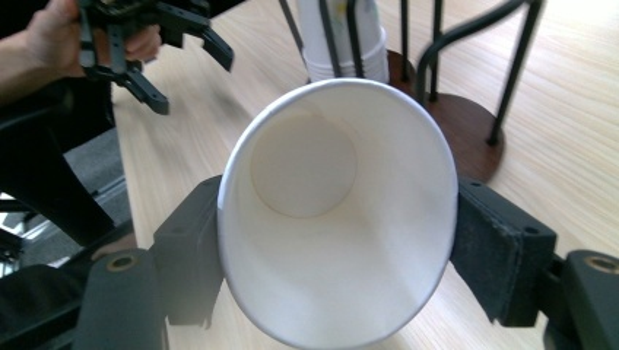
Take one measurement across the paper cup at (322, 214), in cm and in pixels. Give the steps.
Actual size ≈ 6.3 cm
Edge pixels: (218, 214), (456, 214)
Apparent size = 456 − 218 = 238 px
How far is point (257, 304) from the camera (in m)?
0.082
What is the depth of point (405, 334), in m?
0.179
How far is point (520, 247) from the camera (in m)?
0.065
